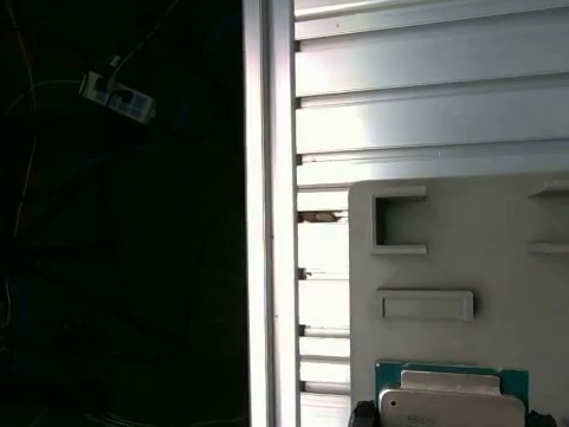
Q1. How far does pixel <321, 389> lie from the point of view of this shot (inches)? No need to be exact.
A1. 12 in

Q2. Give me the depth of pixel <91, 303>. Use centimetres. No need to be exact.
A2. 120 cm

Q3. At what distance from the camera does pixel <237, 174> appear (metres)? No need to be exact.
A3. 1.12 m

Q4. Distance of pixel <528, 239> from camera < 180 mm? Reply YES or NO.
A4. NO

